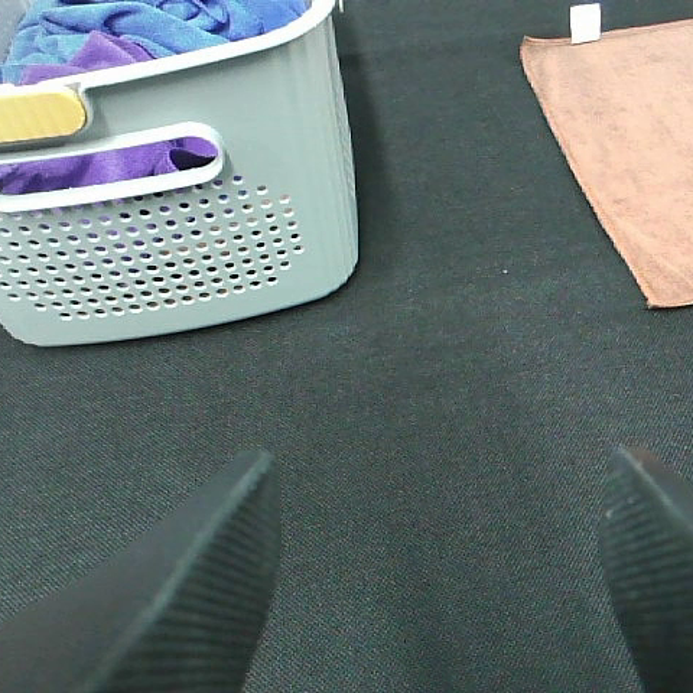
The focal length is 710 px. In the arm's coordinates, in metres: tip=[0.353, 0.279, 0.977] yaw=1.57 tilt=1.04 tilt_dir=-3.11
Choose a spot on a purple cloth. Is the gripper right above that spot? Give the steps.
Purple cloth: pixel (111, 160)
Going straight down, the gripper lands: below the image
Offset right in the image ~ -0.172 m
Offset up in the image ~ 0.242 m
Image right, in the arm's axes = (cos(yaw), sin(yaw)) = (cos(1.57), sin(1.57)) = (0.001, 1.000)
Image up, in the arm's axes = (-sin(yaw), cos(yaw)) = (-1.000, 0.001)
Move = offset right * image right + offset up * image up = -0.172 * (0.001, 1.000) + 0.242 * (-1.000, 0.001) = (-0.242, -0.172) m
Target = tip + move = (0.353, 0.279) + (-0.242, -0.172) = (0.111, 0.107) m
Distance to move = sqrt((-0.242)**2 + (-0.172)**2) = 0.297 m
Lined up (within 0.02 m)? 0.297 >= 0.02, so no
